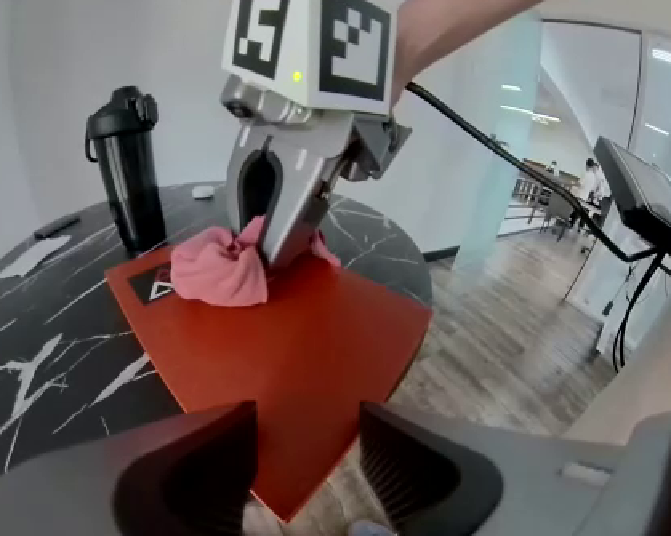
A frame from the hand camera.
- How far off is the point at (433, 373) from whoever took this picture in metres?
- The depth is 0.97 m.
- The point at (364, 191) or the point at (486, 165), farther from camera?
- The point at (486, 165) sits farther back.
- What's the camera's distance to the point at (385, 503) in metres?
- It's about 0.07 m away.
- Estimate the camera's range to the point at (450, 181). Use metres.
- Somewhere near 1.48 m.
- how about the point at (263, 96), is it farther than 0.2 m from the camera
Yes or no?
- No.
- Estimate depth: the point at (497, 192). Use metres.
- 1.57 m or so.
